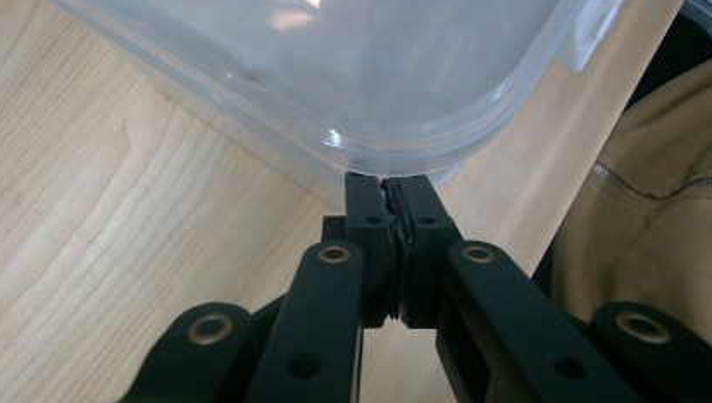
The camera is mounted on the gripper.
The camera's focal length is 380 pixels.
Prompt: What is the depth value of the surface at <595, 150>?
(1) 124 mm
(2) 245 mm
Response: (2)

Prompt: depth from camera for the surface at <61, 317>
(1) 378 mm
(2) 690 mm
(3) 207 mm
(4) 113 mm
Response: (3)

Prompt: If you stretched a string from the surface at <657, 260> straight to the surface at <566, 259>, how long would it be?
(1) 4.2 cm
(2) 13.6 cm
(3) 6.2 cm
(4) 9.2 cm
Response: (3)

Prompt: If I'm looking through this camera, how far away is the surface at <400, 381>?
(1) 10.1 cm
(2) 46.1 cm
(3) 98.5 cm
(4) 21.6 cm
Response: (4)

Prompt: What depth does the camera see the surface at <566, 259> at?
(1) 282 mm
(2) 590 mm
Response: (1)

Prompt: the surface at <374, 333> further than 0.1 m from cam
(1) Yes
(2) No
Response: (1)

